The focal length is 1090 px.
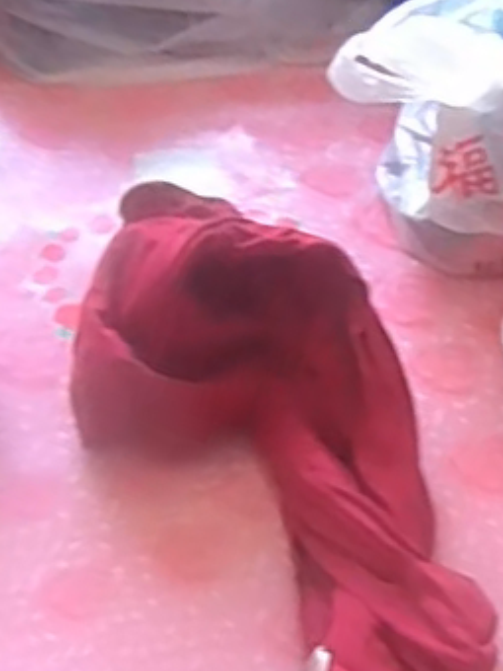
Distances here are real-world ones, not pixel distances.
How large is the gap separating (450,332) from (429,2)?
0.232 meters

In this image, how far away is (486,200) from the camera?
71.8cm

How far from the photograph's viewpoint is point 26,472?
2.200ft

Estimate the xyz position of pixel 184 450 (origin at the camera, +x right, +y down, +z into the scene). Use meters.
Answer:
(-0.039, 0.067, 0.655)

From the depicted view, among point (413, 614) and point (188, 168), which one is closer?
point (413, 614)

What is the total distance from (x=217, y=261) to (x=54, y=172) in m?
0.252

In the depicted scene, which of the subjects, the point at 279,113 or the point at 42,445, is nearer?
the point at 42,445

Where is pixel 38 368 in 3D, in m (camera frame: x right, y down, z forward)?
(-0.136, 0.020, 0.716)

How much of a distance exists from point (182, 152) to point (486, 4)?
25.7cm

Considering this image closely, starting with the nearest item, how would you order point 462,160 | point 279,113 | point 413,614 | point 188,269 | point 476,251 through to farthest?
point 413,614, point 188,269, point 462,160, point 476,251, point 279,113

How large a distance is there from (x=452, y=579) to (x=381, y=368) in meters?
0.137

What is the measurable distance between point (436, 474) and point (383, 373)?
0.071 m

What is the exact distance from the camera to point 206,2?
0.901 metres

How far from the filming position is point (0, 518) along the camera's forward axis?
2.125 ft

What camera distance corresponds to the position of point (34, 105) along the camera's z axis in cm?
91.5

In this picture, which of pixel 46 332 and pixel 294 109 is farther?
pixel 294 109

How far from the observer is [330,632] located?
0.581m

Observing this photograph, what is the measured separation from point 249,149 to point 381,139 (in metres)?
0.107

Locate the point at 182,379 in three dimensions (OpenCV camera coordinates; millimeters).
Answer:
(-40, 25, 642)

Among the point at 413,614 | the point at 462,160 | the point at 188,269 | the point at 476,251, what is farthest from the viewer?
the point at 476,251

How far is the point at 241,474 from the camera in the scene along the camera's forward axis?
66.1cm

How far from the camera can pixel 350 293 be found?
653 mm

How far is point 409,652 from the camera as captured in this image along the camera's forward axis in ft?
1.811
